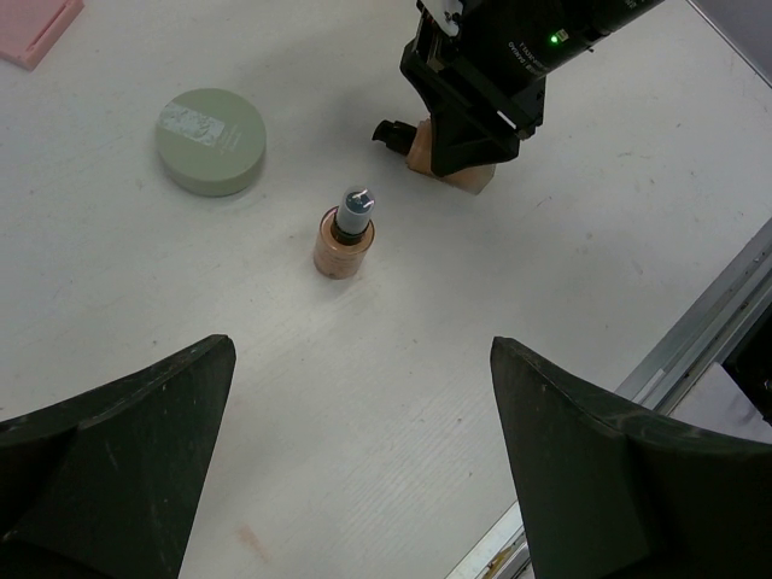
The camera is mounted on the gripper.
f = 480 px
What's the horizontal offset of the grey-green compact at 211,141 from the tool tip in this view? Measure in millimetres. Just about 114 mm left.
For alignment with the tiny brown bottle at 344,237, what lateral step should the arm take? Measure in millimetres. Around 16 mm left.
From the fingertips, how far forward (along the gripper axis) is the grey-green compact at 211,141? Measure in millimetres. Approximately 213 mm.
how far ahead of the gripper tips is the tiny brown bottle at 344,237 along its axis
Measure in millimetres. The tiny brown bottle at 344,237 is 137 mm ahead.
